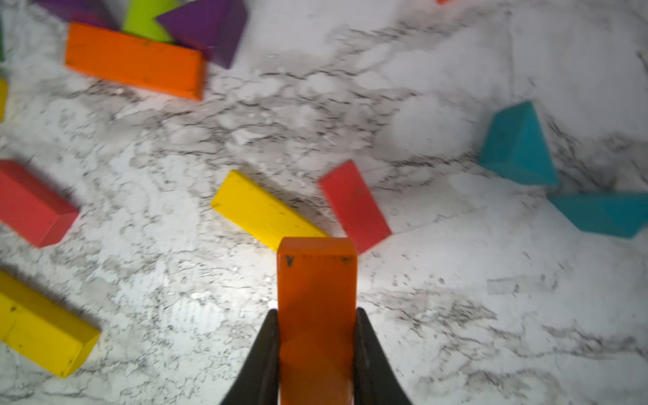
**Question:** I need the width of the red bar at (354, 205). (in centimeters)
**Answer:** 3.0 cm

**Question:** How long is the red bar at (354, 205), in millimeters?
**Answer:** 60 mm

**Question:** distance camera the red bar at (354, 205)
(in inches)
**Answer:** 6.5 in

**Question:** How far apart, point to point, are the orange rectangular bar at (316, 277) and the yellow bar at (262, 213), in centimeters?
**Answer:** 9.5 cm

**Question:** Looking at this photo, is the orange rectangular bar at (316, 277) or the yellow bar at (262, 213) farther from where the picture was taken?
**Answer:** the yellow bar

